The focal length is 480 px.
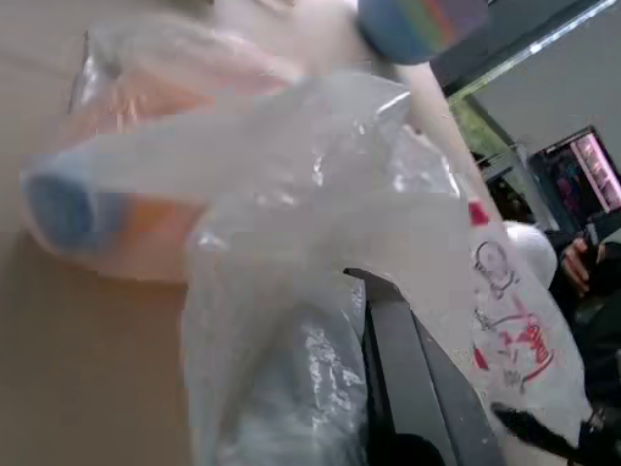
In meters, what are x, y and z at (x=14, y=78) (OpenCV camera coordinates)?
(-0.112, -0.059, 0.180)

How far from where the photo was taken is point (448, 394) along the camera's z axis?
63 millimetres

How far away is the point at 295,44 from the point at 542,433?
34.6cm

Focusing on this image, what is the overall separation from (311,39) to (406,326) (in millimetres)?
416

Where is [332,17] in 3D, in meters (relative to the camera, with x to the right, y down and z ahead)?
(0.022, -0.222, 0.507)

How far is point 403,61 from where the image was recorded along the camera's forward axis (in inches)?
21.40

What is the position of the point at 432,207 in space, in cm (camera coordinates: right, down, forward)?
(3.0, -0.6, 12.1)

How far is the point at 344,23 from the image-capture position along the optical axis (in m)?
0.530

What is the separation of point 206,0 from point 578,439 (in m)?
0.378

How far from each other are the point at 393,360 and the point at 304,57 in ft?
1.270

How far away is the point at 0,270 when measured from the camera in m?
0.143

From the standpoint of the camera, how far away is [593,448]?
0.310 metres

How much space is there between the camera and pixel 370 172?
0.362ft

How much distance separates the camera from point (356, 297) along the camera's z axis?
75 mm

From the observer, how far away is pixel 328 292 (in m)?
0.074

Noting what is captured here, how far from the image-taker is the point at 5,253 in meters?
0.146
